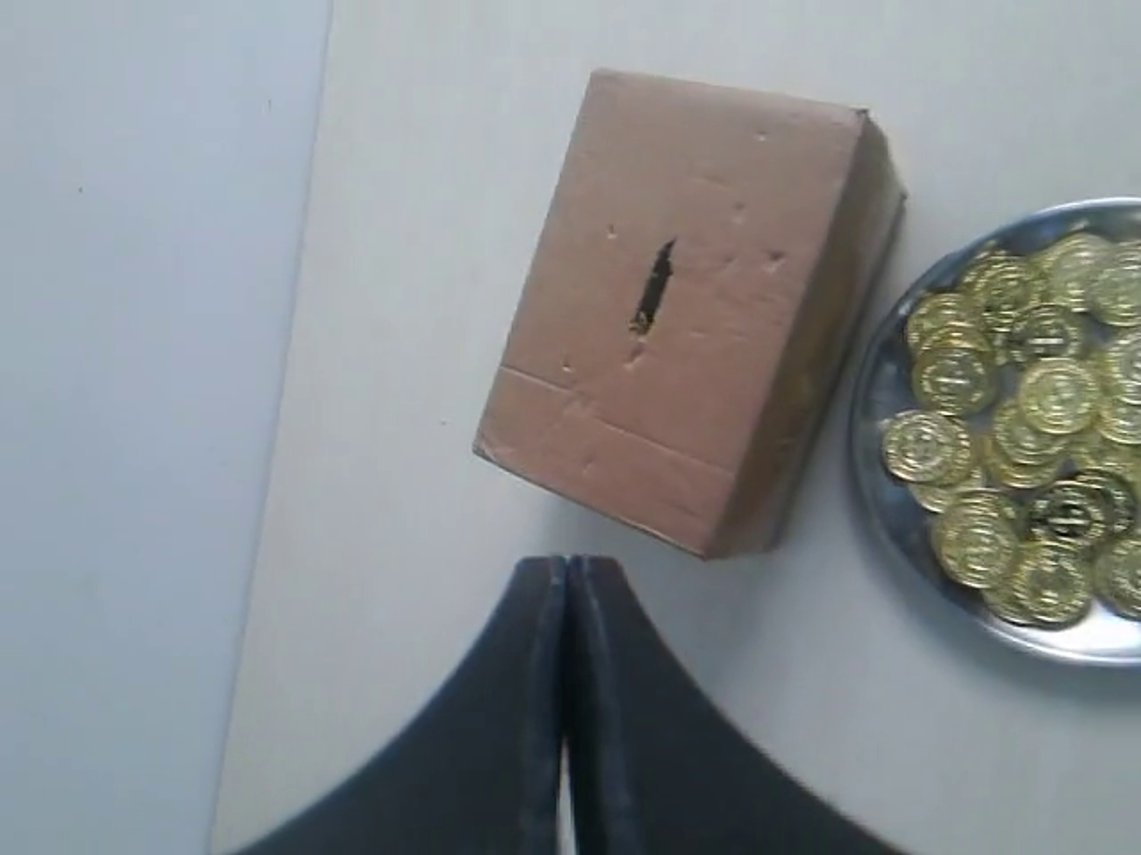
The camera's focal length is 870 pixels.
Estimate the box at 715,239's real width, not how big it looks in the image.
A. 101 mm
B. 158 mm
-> B. 158 mm
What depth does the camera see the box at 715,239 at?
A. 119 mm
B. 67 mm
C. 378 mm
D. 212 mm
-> C. 378 mm
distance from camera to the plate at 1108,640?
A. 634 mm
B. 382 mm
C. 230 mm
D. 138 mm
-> B. 382 mm
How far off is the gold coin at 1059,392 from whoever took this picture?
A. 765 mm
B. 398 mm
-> B. 398 mm
